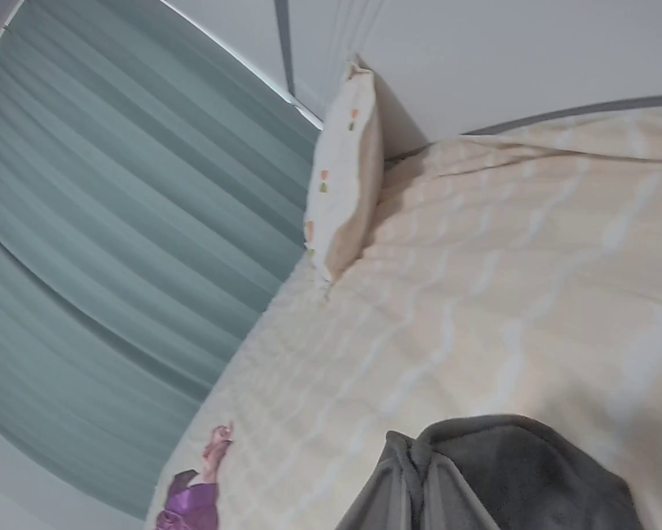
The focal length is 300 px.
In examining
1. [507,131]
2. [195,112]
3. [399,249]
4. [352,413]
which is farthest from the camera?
[195,112]

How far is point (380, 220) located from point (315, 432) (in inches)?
16.25

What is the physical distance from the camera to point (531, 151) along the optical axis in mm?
281

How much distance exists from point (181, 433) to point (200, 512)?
161.5cm

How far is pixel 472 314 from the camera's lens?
211 millimetres

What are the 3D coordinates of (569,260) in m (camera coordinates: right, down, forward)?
(0.160, -0.007, 0.161)

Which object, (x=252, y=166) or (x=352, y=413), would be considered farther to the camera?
(x=252, y=166)

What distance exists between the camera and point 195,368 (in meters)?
1.651

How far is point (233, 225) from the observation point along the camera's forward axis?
1.543 m

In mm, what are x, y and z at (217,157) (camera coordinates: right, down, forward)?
(-574, -531, 1470)

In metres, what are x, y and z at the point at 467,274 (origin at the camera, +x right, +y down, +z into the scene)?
(0.122, 0.007, 0.251)

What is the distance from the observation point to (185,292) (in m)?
1.573

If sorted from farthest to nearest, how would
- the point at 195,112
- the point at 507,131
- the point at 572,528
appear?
1. the point at 195,112
2. the point at 507,131
3. the point at 572,528

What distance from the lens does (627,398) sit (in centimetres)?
7.7

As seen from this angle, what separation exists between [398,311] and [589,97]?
11.57 inches

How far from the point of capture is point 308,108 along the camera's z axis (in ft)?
3.624

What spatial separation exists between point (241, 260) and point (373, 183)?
114.9 cm

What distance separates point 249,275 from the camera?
160.2 cm

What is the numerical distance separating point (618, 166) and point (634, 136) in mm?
32

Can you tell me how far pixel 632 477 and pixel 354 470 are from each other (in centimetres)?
20.8

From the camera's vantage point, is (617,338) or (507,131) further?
(507,131)

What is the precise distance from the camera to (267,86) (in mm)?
1415

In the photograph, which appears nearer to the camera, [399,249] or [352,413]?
[352,413]
